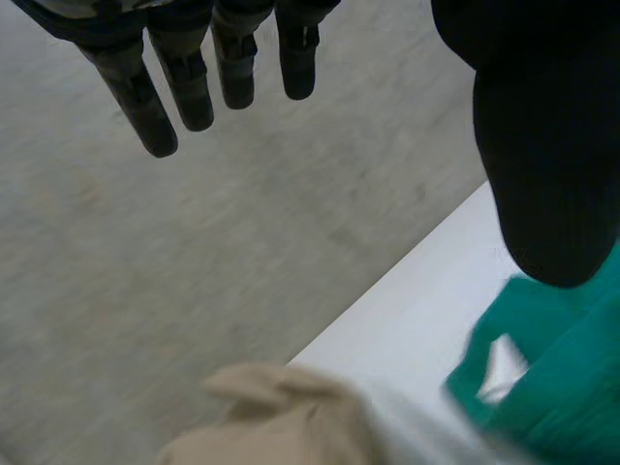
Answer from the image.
Q1. Compare the depth of the spot at pixel (451,228) and the spot at pixel (400,343); which is closer to the camera? Answer in JSON.
A1. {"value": "spot at pixel (400,343)"}

Q2. Compare the depth of the spot at pixel (446,210) and the spot at pixel (94,182); which is closer to the camera? Answer in JSON.
A2. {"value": "spot at pixel (94,182)"}

Q3. Compare the depth of the spot at pixel (471,444) and the spot at pixel (219,85); which is closer to the camera? Answer in JSON.
A3. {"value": "spot at pixel (471,444)"}

Q4. Depth estimate for the spot at pixel (162,405), please. In cm, please. Answer in JSON.
A4. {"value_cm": 59.9}

